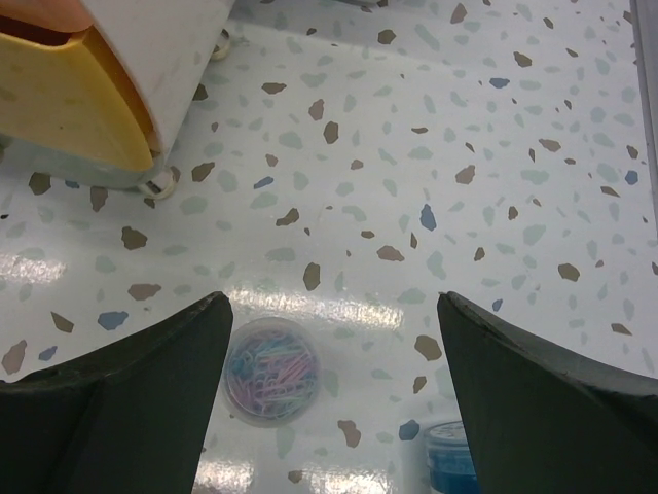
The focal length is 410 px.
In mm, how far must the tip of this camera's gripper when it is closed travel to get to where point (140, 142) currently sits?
117

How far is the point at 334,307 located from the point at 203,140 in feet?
0.53

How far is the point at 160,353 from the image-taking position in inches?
3.70

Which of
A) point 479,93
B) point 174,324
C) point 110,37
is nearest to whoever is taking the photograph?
point 174,324

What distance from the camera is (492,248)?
0.32 meters

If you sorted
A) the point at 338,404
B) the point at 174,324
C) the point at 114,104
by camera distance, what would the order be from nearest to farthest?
the point at 174,324 → the point at 114,104 → the point at 338,404

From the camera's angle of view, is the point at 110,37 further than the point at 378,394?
No

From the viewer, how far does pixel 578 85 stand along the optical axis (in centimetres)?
37.6

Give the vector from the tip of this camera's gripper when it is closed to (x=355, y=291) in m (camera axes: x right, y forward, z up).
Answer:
(0.014, 0.145, -0.010)

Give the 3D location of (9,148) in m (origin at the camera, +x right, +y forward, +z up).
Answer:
(-0.233, 0.285, 0.074)

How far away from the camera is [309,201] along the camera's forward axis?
1.008ft

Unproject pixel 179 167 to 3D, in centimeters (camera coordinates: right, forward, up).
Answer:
(-11.7, 29.9, 6.4)

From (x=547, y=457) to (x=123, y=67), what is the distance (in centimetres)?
17.6

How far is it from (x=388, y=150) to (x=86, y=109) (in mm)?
221

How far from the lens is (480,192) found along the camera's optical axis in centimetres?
33.0

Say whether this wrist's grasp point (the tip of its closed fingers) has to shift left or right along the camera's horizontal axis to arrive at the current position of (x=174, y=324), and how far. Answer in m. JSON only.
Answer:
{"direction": "left", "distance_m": 0.044}

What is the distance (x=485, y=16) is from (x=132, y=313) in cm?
40.1

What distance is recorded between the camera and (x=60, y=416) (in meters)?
0.06

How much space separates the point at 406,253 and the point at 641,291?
200 mm

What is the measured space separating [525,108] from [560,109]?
1.39 inches

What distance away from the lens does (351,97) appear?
33.7 centimetres

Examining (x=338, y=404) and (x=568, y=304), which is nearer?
(x=338, y=404)

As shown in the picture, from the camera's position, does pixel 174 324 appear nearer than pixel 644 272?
Yes

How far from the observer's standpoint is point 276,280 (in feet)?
0.94

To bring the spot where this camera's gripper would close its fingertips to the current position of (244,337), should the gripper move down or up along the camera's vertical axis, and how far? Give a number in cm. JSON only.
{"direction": "down", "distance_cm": 3.8}

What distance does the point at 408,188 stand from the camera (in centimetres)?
32.2

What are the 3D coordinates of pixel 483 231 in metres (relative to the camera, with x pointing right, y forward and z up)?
(0.117, 0.322, 0.018)
